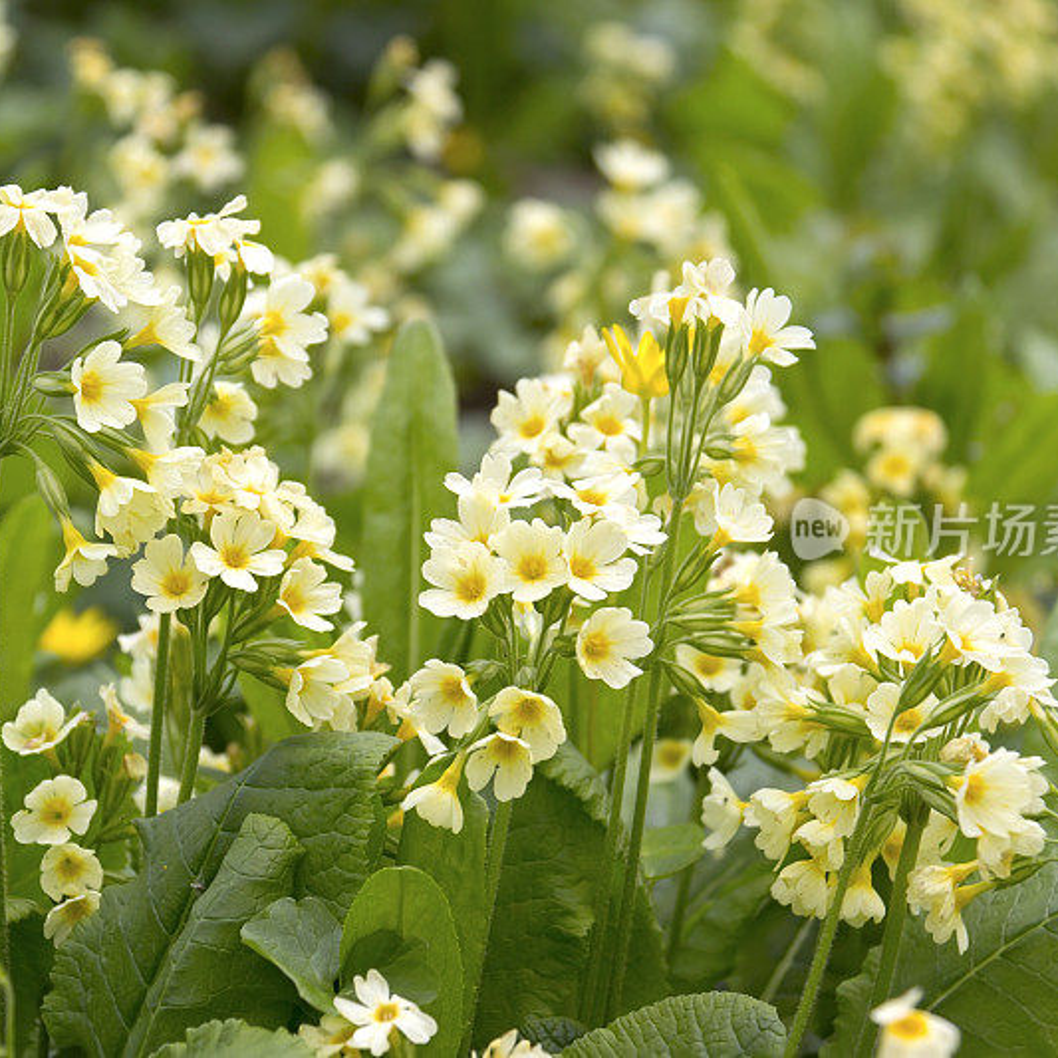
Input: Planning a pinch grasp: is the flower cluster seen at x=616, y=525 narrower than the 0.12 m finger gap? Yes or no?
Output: Yes.
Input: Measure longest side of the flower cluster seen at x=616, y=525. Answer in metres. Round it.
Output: 0.15 m.
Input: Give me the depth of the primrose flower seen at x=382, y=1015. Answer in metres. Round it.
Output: 0.59 m.
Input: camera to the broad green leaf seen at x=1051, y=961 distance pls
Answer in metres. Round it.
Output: 0.67 m.
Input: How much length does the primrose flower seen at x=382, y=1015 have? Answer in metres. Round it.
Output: 0.02 m.
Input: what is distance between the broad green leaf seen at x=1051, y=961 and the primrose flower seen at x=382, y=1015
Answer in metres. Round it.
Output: 0.19 m.
